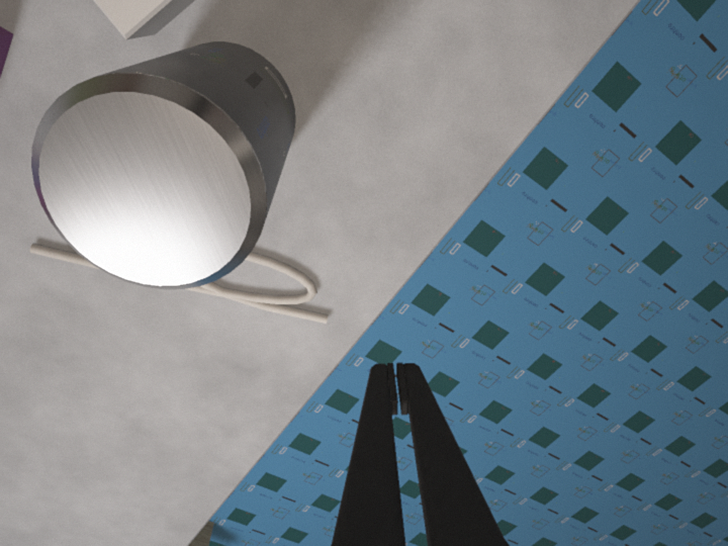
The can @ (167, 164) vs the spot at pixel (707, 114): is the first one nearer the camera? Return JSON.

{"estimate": true}

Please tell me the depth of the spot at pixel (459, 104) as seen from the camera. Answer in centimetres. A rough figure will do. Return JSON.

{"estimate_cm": 25}

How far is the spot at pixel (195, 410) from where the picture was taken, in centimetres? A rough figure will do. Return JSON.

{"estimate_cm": 34}

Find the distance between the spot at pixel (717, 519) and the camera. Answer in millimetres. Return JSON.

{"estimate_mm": 1763}

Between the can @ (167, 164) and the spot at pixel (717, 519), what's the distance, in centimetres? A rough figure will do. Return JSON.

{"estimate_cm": 232}

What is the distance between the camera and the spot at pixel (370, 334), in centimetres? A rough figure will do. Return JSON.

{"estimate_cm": 128}

